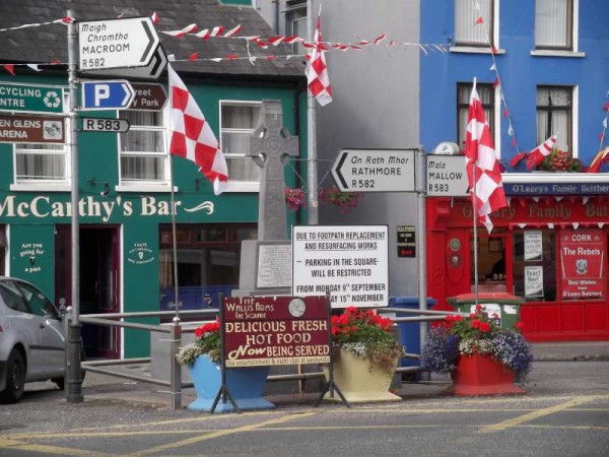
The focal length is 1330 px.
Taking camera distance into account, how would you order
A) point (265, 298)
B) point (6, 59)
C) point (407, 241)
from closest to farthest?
point (265, 298), point (407, 241), point (6, 59)

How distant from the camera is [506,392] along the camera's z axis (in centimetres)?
1466

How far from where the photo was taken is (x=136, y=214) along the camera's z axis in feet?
81.4

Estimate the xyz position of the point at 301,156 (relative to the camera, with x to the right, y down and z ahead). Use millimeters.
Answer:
(-51, -1432, 26625)

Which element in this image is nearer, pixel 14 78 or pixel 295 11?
pixel 14 78

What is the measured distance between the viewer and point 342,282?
15.3m

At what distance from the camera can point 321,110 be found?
28750 millimetres

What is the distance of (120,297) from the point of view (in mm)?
24578

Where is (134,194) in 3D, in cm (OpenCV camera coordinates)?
(-317, -63, 2478)

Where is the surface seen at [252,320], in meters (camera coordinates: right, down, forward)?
(-0.53, 0.94, 13.59)

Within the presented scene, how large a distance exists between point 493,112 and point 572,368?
7970mm

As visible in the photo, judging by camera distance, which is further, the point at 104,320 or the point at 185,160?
the point at 185,160

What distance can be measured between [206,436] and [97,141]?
1390 centimetres

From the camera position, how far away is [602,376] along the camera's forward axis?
18.9 metres

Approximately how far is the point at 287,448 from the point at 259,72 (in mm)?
15999

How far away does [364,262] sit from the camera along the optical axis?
1552 cm

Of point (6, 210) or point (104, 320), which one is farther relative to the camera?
point (6, 210)

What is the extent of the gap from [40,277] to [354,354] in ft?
36.0

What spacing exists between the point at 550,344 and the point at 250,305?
14642mm

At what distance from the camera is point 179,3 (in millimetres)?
26672

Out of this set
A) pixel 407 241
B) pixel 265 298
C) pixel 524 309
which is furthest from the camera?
pixel 524 309

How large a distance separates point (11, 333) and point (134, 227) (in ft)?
28.1

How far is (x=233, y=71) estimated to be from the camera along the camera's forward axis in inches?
1004
